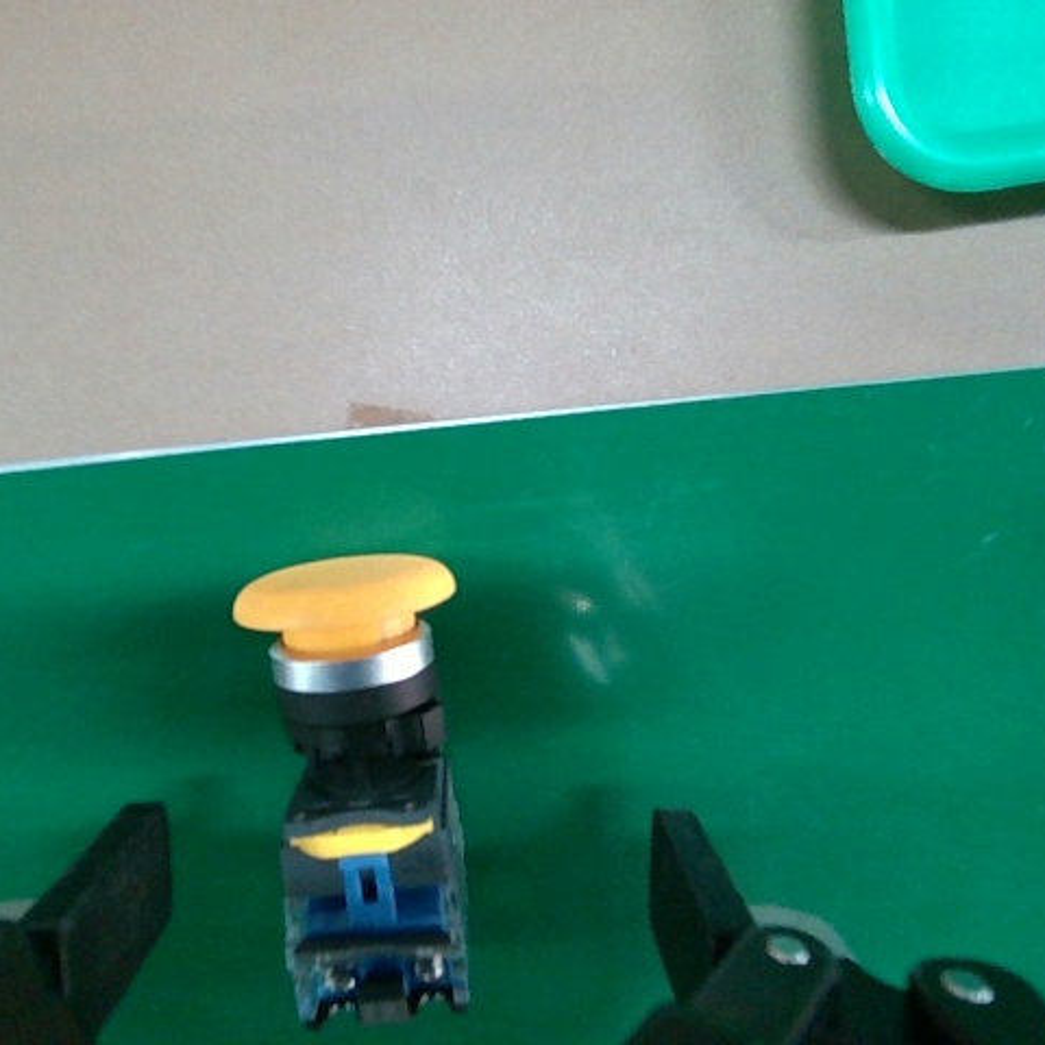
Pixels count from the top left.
The longest visible dimension of the yellow-capped button at pixel (349, 608) is 1.5 in.
Weighing the green tray at pixel (847, 621) against the yellow-capped button at pixel (349, 608) for camera distance, the nearer is the yellow-capped button.
The 3D distance between the yellow-capped button at pixel (349, 608) and the green tray at pixel (847, 621) comes to 4.0 in.
